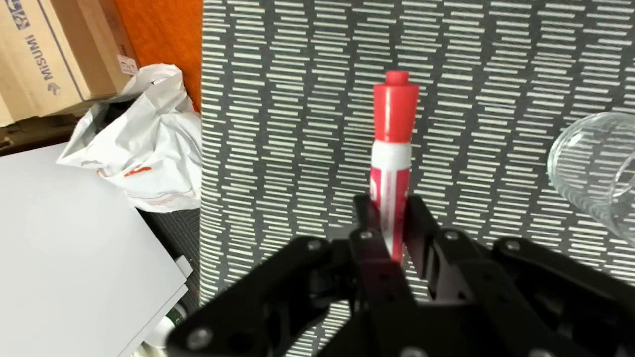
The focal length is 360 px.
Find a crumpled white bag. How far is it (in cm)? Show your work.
Location: (154, 144)
Edges: (123, 192), (183, 85)
Size in the image = √((183 − 123)² + (192 − 85)²) = 123 px
Actual size ≈ 28.6 cm
Depth = focal length × actual size / size in the image = 360 × 28.6 / 123 = 83.7 cm
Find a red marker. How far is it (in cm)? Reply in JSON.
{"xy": [394, 113], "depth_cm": 14.8}
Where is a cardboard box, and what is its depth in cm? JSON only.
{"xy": [49, 54], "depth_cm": 73.2}
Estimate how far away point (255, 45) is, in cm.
30.8
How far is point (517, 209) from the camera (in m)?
0.319
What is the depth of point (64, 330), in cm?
65.6
